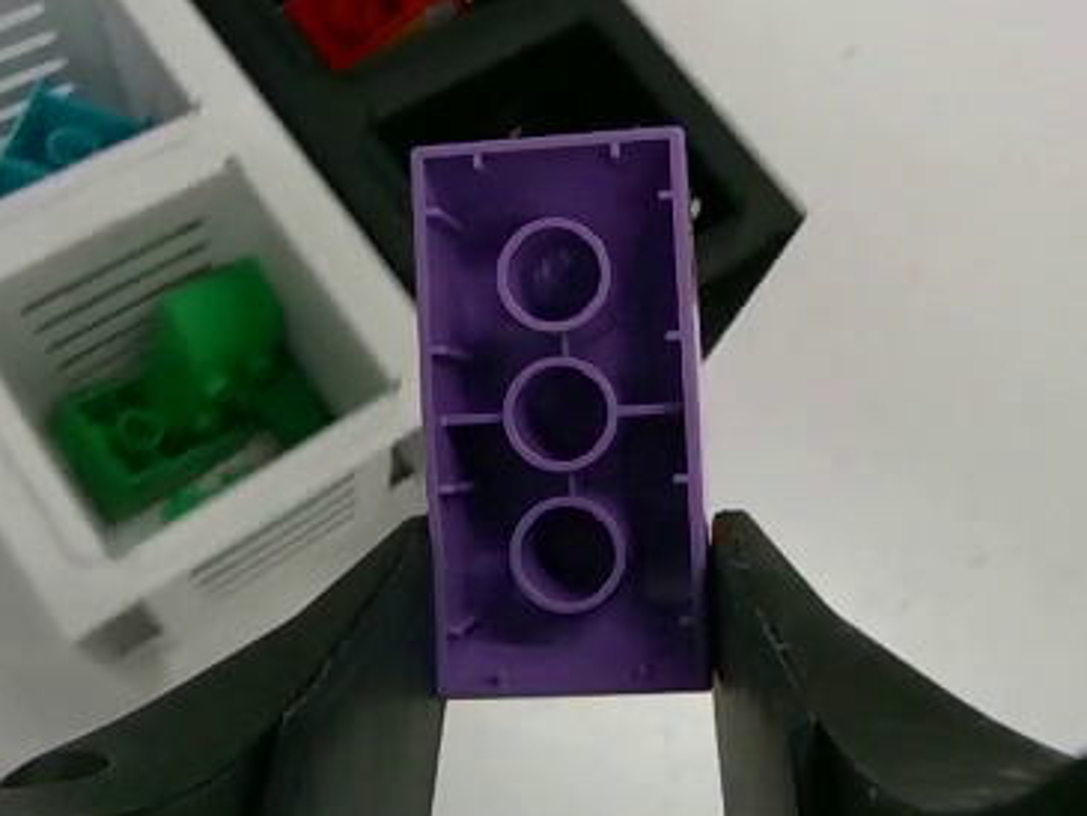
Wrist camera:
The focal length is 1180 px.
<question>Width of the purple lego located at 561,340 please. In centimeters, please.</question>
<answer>Around 3.1 centimeters</answer>
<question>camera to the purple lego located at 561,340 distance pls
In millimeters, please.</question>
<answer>Around 142 millimeters</answer>
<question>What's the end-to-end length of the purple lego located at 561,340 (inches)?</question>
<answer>Around 2.6 inches</answer>
